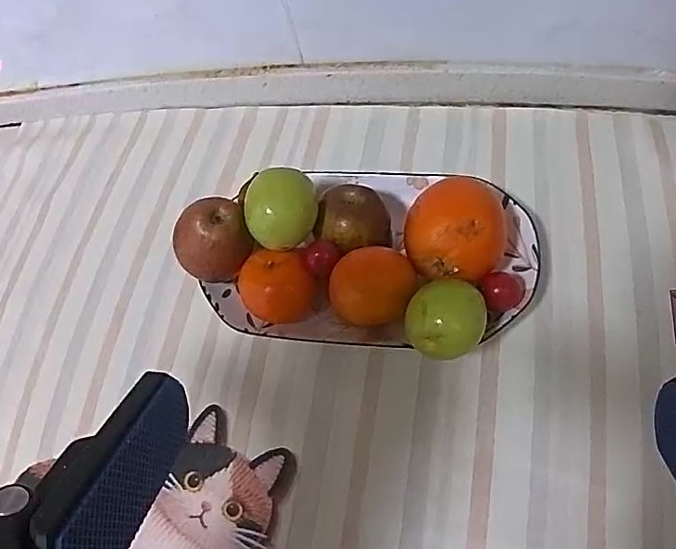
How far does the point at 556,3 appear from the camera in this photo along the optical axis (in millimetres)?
435

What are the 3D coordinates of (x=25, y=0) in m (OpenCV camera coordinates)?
(-0.367, -0.292, 0.524)

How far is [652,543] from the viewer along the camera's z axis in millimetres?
321

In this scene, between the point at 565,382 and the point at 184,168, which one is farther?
the point at 184,168

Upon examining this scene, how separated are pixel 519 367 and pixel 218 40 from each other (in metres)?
0.428

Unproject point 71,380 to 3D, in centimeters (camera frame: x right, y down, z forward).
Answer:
(-24.5, 10.0, 48.0)

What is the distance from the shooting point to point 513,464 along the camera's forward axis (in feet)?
1.230

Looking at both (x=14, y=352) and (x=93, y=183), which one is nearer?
(x=14, y=352)

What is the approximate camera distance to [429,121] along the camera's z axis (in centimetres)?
54.8

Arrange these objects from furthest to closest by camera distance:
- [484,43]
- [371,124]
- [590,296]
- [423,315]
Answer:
1. [371,124]
2. [484,43]
3. [590,296]
4. [423,315]

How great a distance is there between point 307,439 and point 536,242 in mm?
230

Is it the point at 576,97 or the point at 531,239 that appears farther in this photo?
the point at 576,97

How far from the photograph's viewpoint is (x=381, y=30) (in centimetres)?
50.5

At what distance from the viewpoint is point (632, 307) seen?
410 mm

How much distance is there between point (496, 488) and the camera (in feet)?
1.211

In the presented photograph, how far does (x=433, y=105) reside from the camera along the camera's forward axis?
55.9cm

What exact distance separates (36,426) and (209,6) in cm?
42.9

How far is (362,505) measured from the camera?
0.383 metres

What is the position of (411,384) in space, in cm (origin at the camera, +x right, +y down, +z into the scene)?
(5.3, 8.3, 42.1)

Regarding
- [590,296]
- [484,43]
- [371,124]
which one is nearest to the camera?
[590,296]

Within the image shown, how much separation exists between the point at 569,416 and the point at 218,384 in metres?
0.272

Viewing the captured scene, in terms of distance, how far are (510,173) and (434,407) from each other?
0.747 feet

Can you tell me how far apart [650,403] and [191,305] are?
38.3 centimetres
